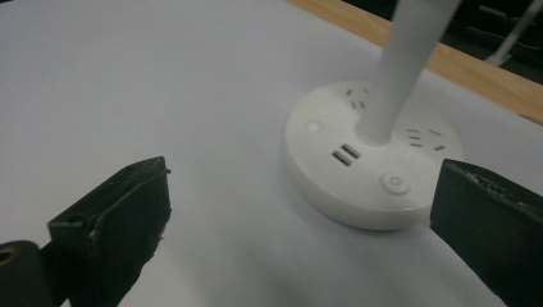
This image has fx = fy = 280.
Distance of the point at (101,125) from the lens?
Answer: 0.230 m
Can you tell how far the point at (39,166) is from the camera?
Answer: 0.204 m
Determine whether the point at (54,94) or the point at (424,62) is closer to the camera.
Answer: the point at (424,62)
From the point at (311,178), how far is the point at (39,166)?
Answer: 0.199 m
